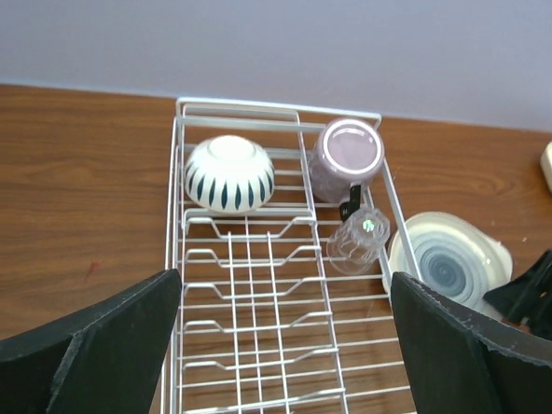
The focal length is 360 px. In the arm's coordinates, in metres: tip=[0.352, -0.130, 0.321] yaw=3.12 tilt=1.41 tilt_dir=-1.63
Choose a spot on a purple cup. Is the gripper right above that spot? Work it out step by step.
Purple cup: pixel (346, 156)
Spot straight below the gripper: (234, 387)
Gap right in the image ≈ 0.099 m
Gap up in the image ≈ 0.235 m
Image right, in the arm's axes = (cos(yaw), sin(yaw)) = (cos(3.12), sin(3.12)) = (-1.000, 0.022)
Image up, in the arm's axes = (-sin(yaw), cos(yaw)) = (-0.022, -1.000)
Move = gap right × image right + gap up × image up = 0.099 × (-1.000, 0.022) + 0.235 × (-0.022, -1.000) = (-0.104, -0.233) m
Goal = tip + move = (0.352, -0.130) + (-0.104, -0.233) = (0.248, -0.363) m
Distance to move = √((-0.104)² + (-0.233)²) = 0.255 m
Lined up (within 0.02 m)? 0.255 ≥ 0.02, so no
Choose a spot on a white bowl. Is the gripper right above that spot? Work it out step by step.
White bowl: pixel (229, 172)
Spot straight below the gripper: (234, 387)
Gap right in the image ≈ -0.032 m
Gap up in the image ≈ 0.205 m
Image right, in the arm's axes = (cos(yaw), sin(yaw)) = (cos(3.12), sin(3.12)) = (-1.000, 0.022)
Image up, in the arm's axes = (-sin(yaw), cos(yaw)) = (-0.022, -1.000)
Move = gap right × image right + gap up × image up = -0.032 × (-1.000, 0.022) + 0.205 × (-0.022, -1.000) = (0.027, -0.206) m
Goal = tip + move = (0.352, -0.130) + (0.027, -0.206) = (0.379, -0.336) m
Distance to move = √(0.027² + (-0.206)²) = 0.208 m
Lined up (within 0.02 m)? 0.208 ≥ 0.02, so no
